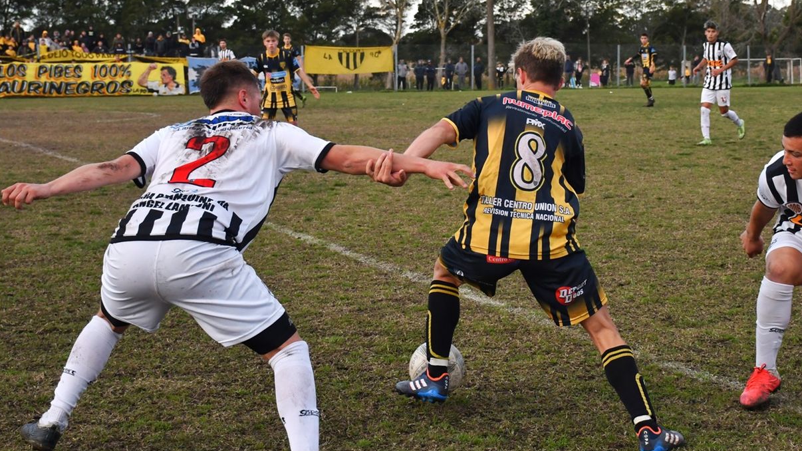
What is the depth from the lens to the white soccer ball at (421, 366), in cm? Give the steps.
Edge pixels: (407, 367), (465, 367)
Actual size across the view ≈ 27.8 cm
Size in pixels = 465 − 407 = 58 px
Focal length ≈ 890 px
Distance from the camera = focal length × actual size ÷ size in pixels = 890 × 27.8 ÷ 58 = 426.6 cm
